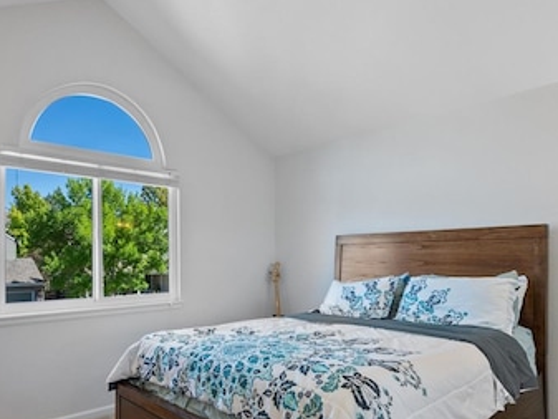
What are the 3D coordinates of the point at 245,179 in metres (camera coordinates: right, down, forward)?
(-0.37, -0.28, 4.43)

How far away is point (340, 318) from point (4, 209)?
8.18 feet

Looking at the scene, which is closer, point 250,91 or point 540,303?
point 540,303

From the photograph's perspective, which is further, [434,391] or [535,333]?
[535,333]

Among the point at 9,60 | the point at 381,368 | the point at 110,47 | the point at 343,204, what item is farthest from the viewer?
the point at 343,204

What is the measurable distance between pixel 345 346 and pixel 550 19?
85.4 inches

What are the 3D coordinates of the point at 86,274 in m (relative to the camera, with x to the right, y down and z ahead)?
(-1.55, 0.52, 3.22)

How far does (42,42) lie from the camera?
3.07 meters

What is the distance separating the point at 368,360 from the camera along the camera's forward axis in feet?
5.89

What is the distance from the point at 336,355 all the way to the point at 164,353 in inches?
34.6

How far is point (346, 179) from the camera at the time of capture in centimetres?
417

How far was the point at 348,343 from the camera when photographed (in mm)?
2201

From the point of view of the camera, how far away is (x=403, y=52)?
10.4 feet

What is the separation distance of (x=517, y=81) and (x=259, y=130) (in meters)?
2.15

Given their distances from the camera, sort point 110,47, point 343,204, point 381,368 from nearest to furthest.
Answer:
point 381,368 < point 110,47 < point 343,204

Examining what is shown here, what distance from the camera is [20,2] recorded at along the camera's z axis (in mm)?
2954

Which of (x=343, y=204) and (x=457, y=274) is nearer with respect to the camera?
(x=457, y=274)

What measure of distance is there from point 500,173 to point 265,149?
223 centimetres

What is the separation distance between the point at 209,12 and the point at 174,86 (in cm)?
84

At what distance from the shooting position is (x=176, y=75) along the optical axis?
3961 mm

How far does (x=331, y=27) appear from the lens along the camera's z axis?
10.3 ft

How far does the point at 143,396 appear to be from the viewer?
213 cm

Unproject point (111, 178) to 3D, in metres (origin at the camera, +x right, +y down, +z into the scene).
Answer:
(-1.38, -0.25, 3.39)
